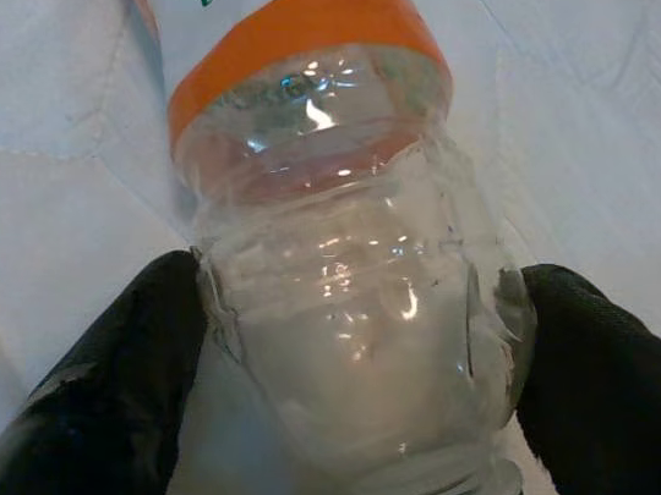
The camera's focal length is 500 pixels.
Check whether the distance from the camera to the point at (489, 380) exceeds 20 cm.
nope
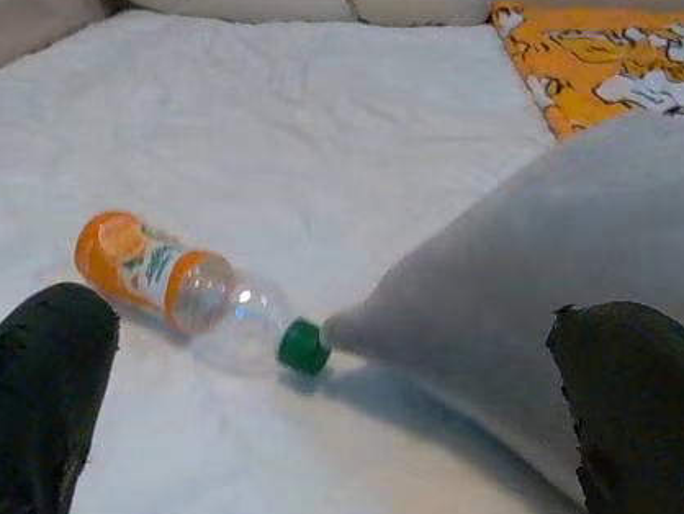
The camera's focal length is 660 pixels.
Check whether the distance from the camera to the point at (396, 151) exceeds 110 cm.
nope
